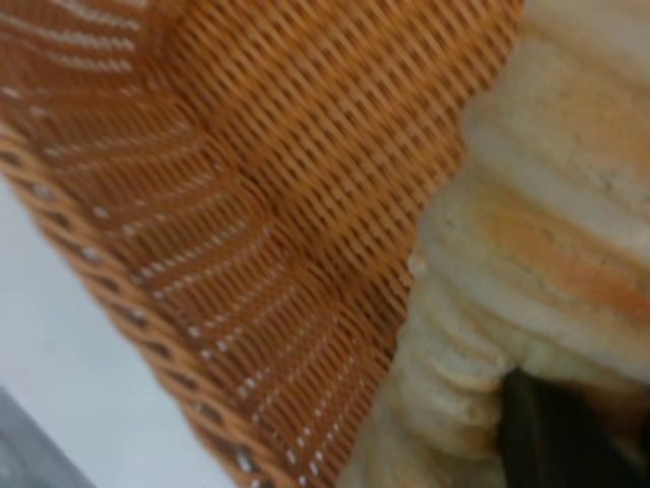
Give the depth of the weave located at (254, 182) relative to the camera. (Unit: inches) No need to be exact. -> 11 in
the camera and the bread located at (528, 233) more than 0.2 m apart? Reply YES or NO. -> NO
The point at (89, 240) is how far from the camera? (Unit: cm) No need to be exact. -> 20 cm
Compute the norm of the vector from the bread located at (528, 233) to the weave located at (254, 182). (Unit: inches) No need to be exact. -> 8 in
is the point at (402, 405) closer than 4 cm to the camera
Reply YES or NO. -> NO
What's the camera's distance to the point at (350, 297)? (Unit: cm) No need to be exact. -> 26 cm
